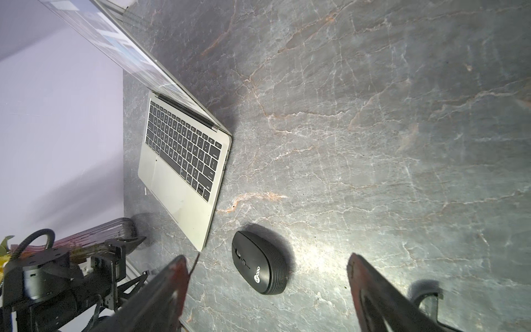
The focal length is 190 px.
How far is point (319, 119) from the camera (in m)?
0.216
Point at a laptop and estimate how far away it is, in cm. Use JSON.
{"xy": [187, 140], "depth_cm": 36.4}
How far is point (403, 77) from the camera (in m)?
0.171
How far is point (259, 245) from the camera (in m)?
0.248
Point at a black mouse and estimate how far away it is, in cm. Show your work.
Location: (260, 264)
Opposite edges: (234, 237), (284, 287)
Apparent size = sqrt((284 - 234)^2 + (287 - 237)^2) = 71 px
Actual size: about 9.4 cm
Distance = focal length * actual size / apparent size = 190 * 9.4 / 71 = 25.2 cm
